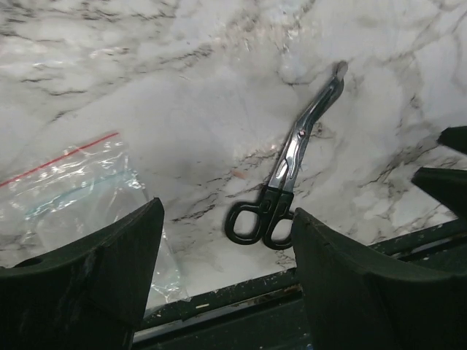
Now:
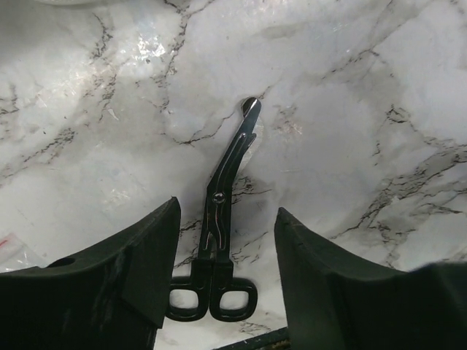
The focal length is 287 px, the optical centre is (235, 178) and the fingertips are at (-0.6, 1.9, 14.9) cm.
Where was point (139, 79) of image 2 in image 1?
[274, 24]
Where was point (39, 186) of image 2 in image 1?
[164, 89]
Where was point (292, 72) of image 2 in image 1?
[367, 53]
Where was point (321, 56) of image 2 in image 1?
[385, 48]
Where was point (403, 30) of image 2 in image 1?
[430, 46]
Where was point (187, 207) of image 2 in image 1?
[272, 138]
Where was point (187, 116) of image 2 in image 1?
[296, 63]
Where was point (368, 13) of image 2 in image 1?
[416, 28]
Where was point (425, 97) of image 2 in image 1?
[431, 94]
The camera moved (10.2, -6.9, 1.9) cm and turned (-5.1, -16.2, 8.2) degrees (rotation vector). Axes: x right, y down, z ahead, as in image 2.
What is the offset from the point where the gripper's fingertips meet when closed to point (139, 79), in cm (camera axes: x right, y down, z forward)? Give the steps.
Same point in image 1: (274, 24)
Lens distortion: small
Without the rotation = (274, 24) rotated by (5.1, 16.2, -8.2) degrees = (339, -35)
Shift in x = 339 - 139 = 200 px
Pixels from centre = 339 - 235 = 104 px
Depth = (focal length · move right - pixels from centre · move ahead) / shift = (287 · 10.2 - 104 · 1.9) / 200 = (2927.4 - 197.6) / 200 = 2729.8 / 200 = 13.6 cm
Right of the camera = (x - centre x) · depth / focal length = (139 - 235) · 13.6 / 287 = -4.5 cm
Down from the camera = (y - centre y) · depth / focal length = (79 - 178) · 13.6 / 287 = -4.7 cm
Offset = (right, down, depth) - fingertips = (-4.5, -4.7, 13.6) - (-0.6, 1.9, 14.9) = (-3.9, -6.6, -1.3) cm
Between the fingers? no
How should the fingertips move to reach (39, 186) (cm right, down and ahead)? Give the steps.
Same point in image 1: (164, 89)
Lens distortion: small
Without the rotation = (164, 89) rotated by (5.1, 16.2, -8.2) degrees = (232, 69)
Shift in x = 232 - 39 = 193 px
Pixels from centre = 232 - 235 = -3 px
Depth = (focal length · move right - pixels from centre · move ahead) / shift = (287 · 10.2 - (-3) · 1.9) / 193 = (2927.4 - (-5.7)) / 193 = 2933.1 / 193 = 15.2 cm
Right of the camera = (x - centre x) · depth / focal length = (39 - 235) · 15.2 / 287 = -10.4 cm
Down from the camera = (y - centre y) · depth / focal length = (186 - 178) · 15.2 / 287 = 0.4 cm
Offset = (right, down, depth) - fingertips = (-10.4, 0.4, 15.2) - (-0.6, 1.9, 14.9) = (-9.8, -1.5, 0.3) cm
Between the fingers? no
